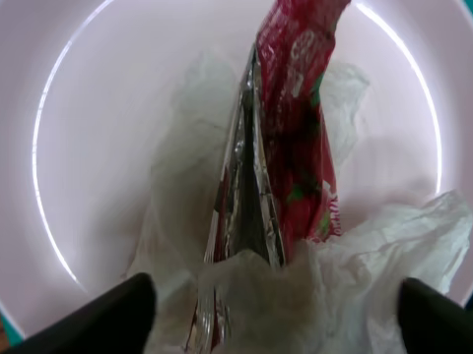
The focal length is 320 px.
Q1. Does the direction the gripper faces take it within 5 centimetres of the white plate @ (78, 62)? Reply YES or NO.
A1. NO

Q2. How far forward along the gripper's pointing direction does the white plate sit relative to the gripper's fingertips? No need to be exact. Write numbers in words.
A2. Five centimetres

